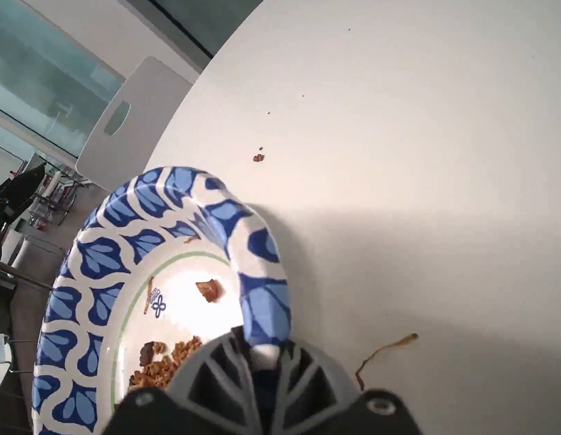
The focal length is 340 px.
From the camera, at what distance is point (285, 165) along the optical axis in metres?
0.315

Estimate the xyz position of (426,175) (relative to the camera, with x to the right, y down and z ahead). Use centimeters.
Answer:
(9.1, -2.7, 21.1)

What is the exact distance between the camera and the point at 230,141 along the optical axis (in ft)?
1.386

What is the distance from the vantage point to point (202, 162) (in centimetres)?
44.3

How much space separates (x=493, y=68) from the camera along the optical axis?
0.217 metres

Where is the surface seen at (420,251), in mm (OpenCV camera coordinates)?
(79, 18, 188)

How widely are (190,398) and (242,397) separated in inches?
0.49

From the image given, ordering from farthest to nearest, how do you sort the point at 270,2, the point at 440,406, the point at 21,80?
1. the point at 21,80
2. the point at 270,2
3. the point at 440,406

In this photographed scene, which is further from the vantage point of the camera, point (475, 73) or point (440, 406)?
point (475, 73)

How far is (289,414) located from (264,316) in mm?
32

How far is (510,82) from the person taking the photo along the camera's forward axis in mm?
202

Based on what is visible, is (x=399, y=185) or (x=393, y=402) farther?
(x=399, y=185)

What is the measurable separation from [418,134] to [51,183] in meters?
5.200

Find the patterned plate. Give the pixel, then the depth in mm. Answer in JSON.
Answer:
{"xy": [91, 288], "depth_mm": 184}

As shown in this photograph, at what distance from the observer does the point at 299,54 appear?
1.366 feet

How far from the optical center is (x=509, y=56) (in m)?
0.212

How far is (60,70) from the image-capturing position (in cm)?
217.5

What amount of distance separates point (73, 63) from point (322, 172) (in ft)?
8.047
